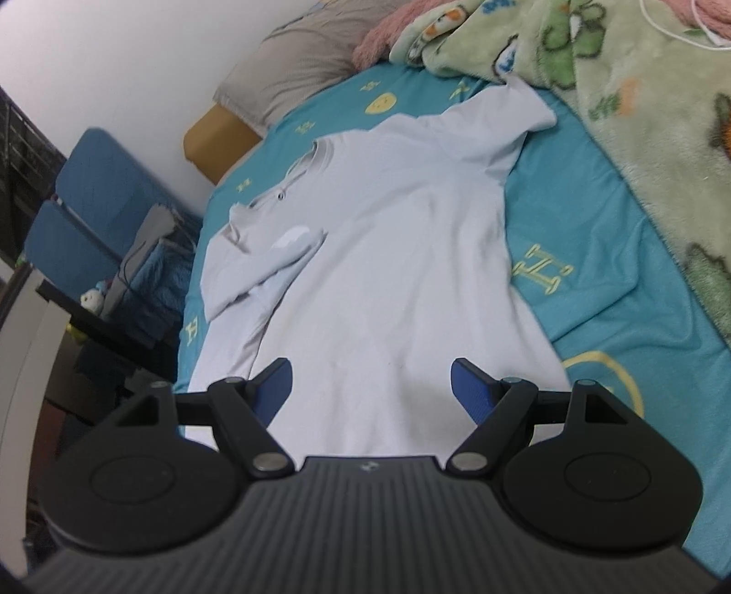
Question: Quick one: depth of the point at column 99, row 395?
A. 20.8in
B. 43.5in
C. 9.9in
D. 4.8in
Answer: B. 43.5in

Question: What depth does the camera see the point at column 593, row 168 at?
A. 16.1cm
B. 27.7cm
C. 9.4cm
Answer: B. 27.7cm

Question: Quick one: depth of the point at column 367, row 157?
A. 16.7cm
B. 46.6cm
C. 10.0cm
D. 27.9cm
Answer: B. 46.6cm

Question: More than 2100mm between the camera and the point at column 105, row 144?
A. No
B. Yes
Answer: A. No

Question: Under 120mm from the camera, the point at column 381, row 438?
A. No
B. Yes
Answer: A. No

